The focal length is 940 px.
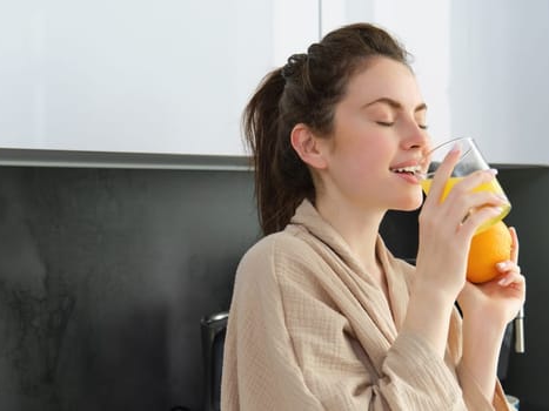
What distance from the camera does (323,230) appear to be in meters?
1.03

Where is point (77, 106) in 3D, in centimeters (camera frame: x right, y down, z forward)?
(-30, -15, 144)

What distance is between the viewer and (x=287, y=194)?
113cm

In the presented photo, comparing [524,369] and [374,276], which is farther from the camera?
[524,369]

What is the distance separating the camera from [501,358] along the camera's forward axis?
208cm

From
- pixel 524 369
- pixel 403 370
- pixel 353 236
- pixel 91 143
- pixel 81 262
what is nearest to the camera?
pixel 403 370

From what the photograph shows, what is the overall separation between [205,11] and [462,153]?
28.6 inches

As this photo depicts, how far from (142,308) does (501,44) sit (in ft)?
3.11

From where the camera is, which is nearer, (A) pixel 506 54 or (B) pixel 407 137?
(B) pixel 407 137

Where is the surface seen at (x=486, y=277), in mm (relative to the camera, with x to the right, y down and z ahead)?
(241, 82, 1062)

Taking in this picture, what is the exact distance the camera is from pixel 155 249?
6.35 feet

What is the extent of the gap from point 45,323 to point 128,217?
265 mm

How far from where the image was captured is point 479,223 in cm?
92

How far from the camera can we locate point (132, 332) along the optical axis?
191cm

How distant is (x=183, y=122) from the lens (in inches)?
61.0

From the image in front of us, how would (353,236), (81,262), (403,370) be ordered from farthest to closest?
(81,262), (353,236), (403,370)

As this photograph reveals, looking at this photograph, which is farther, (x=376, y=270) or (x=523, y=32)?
(x=523, y=32)

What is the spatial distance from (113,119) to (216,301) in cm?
66

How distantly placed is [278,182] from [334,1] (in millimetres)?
701

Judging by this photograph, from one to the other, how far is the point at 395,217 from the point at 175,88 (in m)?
1.00

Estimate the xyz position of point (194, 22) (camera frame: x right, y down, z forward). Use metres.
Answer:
(-0.13, -0.30, 1.56)

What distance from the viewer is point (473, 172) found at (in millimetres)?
973

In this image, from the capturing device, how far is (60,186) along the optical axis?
5.96 feet
